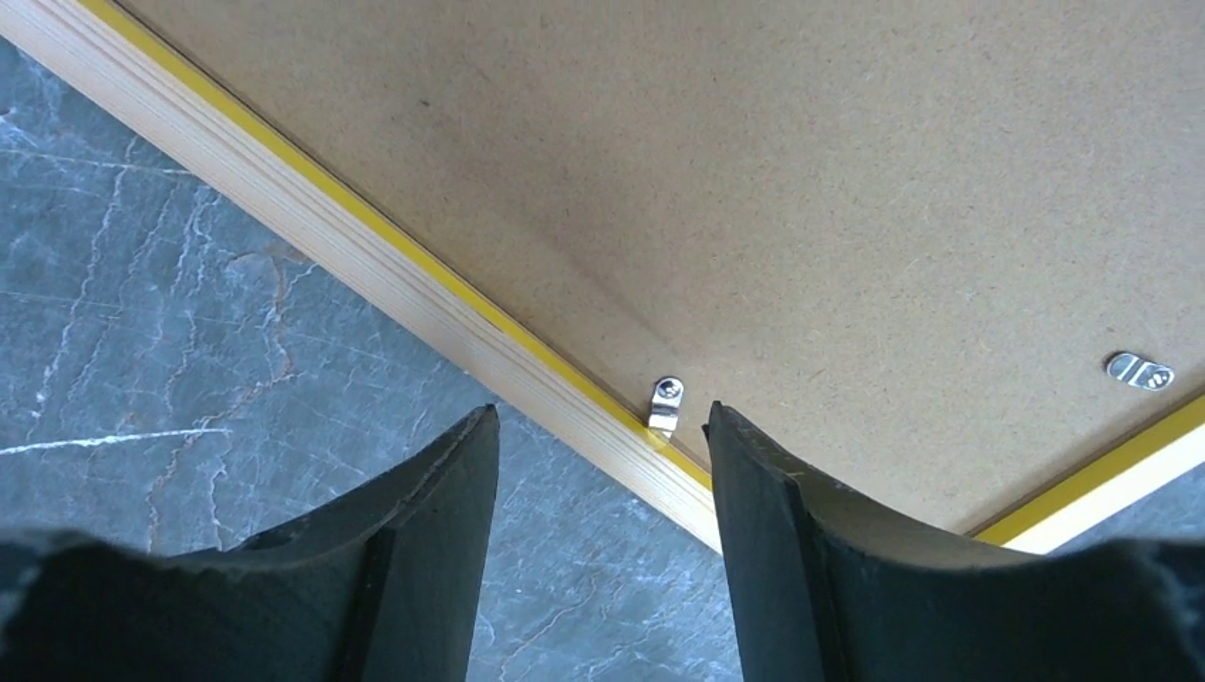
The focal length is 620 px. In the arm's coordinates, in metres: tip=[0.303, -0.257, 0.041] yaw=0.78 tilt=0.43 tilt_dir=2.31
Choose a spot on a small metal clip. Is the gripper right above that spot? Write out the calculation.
Small metal clip: at (667, 391)
Spot straight below the gripper: (603, 376)
Error right in the image ~ 0.018 m
Error up in the image ~ -0.004 m
Image right, in the arm's axes = (cos(yaw), sin(yaw)) = (cos(0.78), sin(0.78)) = (0.711, 0.703)
Image up, in the arm's axes = (-sin(yaw), cos(yaw)) = (-0.703, 0.711)
Move = error right * image right + error up * image up = 0.018 * (0.711, 0.703) + (-0.004) * (-0.703, 0.711) = (0.016, 0.010) m
Target = tip + move = (0.303, -0.257) + (0.016, 0.010) = (0.319, -0.247) m
Length of the move = sqrt(0.016**2 + 0.010**2) = 0.019 m
Lined up (within 0.02 m)? 0.019 < 0.02, so yes
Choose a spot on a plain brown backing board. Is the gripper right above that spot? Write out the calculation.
Plain brown backing board: at (834, 206)
Spot straight below the gripper: (603, 376)
Error right in the image ~ 0.056 m
Error up in the image ~ 0.047 m
Image right, in the arm's axes = (cos(yaw), sin(yaw)) = (cos(0.78), sin(0.78)) = (0.711, 0.703)
Image up, in the arm's axes = (-sin(yaw), cos(yaw)) = (-0.703, 0.711)
Move = error right * image right + error up * image up = 0.056 * (0.711, 0.703) + 0.047 * (-0.703, 0.711) = (0.007, 0.073) m
Target = tip + move = (0.303, -0.257) + (0.007, 0.073) = (0.310, -0.184) m
Length of the move = sqrt(0.007**2 + 0.073**2) = 0.073 m
Lined up (within 0.02 m)? 0.073 >= 0.02, so no
